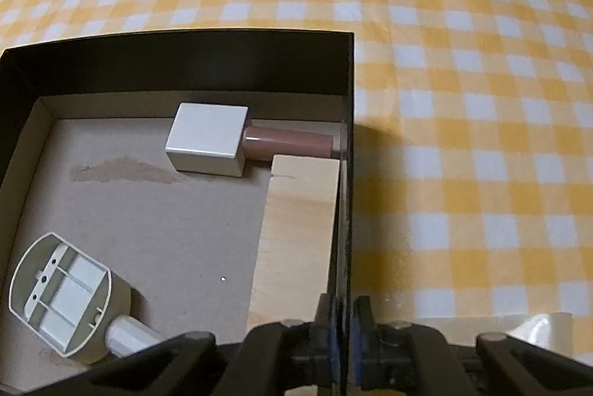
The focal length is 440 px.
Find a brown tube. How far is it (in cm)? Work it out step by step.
Location: (263, 143)
Endpoints: (243, 141), (331, 151)
Span in the image = √((331 - 243)² + (151 - 141)²) = 89 px
True span ≈ 4.6 cm
Depth = focal length · true span / span in the image = 440 · 4.6 / 89 = 22.7 cm
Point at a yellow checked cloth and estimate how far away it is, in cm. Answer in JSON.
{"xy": [530, 169], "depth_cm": 24.4}
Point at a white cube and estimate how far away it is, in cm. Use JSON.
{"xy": [204, 140], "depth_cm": 21.5}
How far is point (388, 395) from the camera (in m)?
0.170
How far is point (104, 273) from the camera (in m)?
0.183
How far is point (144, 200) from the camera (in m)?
0.222
